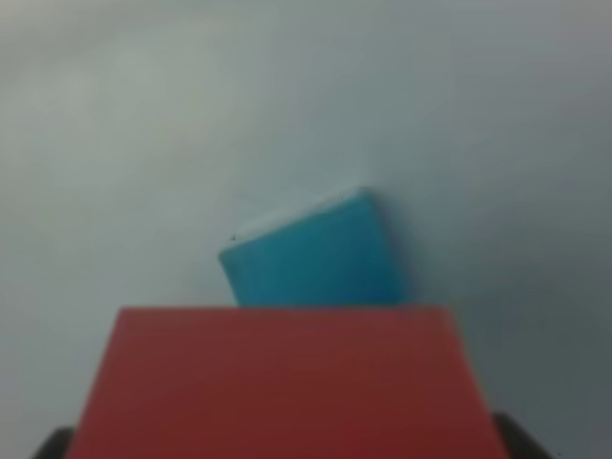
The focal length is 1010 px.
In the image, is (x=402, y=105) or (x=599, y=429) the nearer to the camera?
(x=599, y=429)

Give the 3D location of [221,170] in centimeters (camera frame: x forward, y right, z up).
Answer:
(28.0, -2.4, 1.6)

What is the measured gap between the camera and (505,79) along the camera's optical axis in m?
0.279

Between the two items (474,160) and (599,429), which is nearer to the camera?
(599,429)

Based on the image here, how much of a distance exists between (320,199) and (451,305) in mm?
46

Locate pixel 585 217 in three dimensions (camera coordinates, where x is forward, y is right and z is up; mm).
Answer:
(281, 75, 3)

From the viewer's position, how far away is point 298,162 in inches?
11.06

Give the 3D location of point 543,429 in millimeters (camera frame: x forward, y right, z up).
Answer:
(284, 64, -55)

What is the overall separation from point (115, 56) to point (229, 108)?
0.115 feet

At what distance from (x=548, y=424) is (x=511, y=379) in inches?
0.63

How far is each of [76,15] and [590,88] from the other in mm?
141

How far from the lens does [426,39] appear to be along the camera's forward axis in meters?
0.279

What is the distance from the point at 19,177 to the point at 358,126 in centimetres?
9.6

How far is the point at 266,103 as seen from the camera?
280 millimetres

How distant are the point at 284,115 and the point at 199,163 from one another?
2.7cm

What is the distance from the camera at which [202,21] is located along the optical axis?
0.914ft

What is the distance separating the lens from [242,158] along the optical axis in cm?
28.0

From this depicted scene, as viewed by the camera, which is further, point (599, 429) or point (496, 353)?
point (496, 353)

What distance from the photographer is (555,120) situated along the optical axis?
279 millimetres

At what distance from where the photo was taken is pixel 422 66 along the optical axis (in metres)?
0.279

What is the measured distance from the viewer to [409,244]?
281 millimetres
